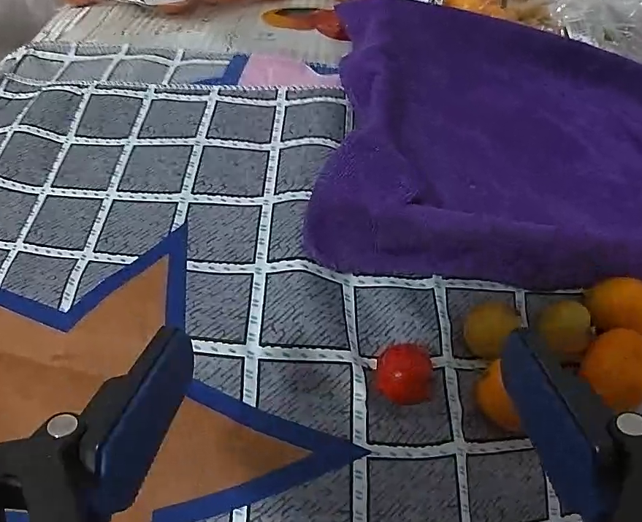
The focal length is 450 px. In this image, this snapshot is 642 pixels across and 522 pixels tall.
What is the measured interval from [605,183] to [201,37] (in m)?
0.30

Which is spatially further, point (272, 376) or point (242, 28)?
point (242, 28)

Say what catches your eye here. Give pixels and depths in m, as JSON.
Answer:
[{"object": "red fruit", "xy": [404, 372], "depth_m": 0.163}]

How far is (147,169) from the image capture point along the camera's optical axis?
0.737 ft

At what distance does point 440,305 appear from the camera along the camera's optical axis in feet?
0.64

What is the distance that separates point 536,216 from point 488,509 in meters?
0.15

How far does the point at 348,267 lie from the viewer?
0.20 m

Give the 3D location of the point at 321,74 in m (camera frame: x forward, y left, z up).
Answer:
(0.278, 0.001, 0.122)

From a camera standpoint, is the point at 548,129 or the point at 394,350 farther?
the point at 548,129

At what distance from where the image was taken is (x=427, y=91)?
26.6 centimetres

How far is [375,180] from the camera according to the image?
0.18 metres

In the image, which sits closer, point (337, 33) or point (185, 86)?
point (185, 86)

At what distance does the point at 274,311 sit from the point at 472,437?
96 millimetres

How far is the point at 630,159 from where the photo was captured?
10.46 inches

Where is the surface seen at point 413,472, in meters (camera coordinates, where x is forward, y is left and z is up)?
(0.154, -0.034, -0.081)

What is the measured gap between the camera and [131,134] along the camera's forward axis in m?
0.24

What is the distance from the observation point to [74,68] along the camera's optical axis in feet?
0.84

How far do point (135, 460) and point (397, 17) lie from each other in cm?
30.0
